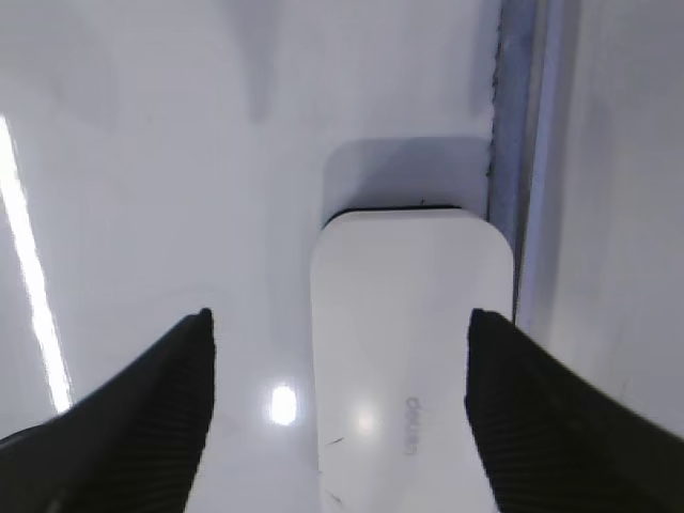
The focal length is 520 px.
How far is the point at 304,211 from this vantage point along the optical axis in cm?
18.5

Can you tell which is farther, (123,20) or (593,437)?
(123,20)

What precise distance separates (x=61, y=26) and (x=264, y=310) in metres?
0.115

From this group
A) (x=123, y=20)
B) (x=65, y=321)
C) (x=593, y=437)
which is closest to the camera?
(x=593, y=437)

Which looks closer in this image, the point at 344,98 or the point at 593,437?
the point at 593,437

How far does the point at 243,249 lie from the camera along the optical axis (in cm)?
19.1

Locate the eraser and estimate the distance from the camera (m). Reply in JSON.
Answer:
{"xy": [340, 364], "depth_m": 0.180}

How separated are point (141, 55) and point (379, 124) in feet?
0.257

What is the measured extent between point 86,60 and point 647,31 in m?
0.177

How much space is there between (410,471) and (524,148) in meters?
0.122

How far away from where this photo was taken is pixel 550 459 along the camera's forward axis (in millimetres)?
81

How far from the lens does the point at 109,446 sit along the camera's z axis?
0.071 metres

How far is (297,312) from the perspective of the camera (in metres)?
0.200

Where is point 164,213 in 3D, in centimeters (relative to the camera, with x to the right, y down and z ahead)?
(-6.4, -0.8, 18.5)

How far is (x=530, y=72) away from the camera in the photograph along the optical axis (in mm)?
169

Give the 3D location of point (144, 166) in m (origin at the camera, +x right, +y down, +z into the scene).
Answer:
(-0.068, -0.024, 0.179)

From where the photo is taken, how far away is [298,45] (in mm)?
165

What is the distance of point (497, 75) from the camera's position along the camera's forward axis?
16.9cm
